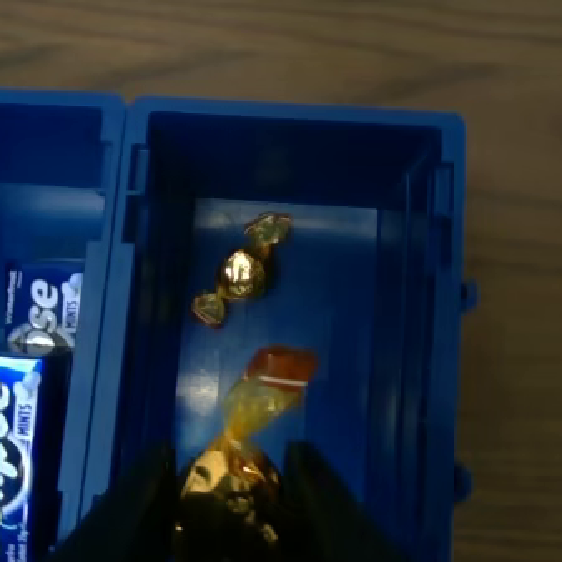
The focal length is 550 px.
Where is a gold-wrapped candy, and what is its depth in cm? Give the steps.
Pixel: (243, 276)
Edges: (209, 324), (287, 214)
Span in the image = √((287 − 209)² + (324 − 214)²) = 135 px
Physical span ≈ 5.8 cm
Distance from the camera = focal length × physical span ÷ span in the image = 550 × 5.8 ÷ 135 = 23.6 cm
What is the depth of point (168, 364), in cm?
21.6
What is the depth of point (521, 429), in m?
0.23
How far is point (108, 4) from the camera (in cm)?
25.9
